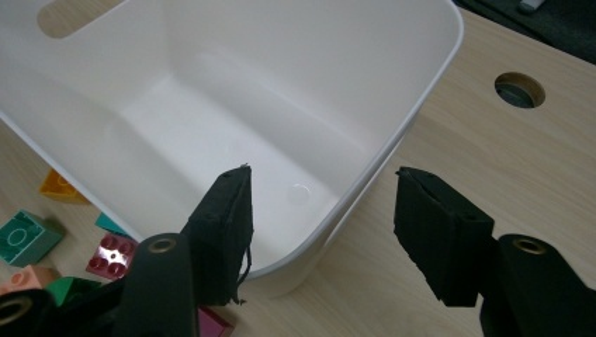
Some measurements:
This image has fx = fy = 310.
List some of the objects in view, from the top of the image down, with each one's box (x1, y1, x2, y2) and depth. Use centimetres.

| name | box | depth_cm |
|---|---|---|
| white plastic bin | [0, 0, 462, 293] | 30.7 |
| orange toy block | [39, 168, 90, 204] | 25.8 |
| teal toy block | [0, 211, 62, 267] | 23.2 |
| teal toy block | [96, 213, 129, 237] | 22.6 |
| dark red toy block | [86, 233, 138, 279] | 23.3 |
| orange toy block | [0, 265, 59, 295] | 21.9 |
| teal toy block | [45, 277, 101, 306] | 20.4 |

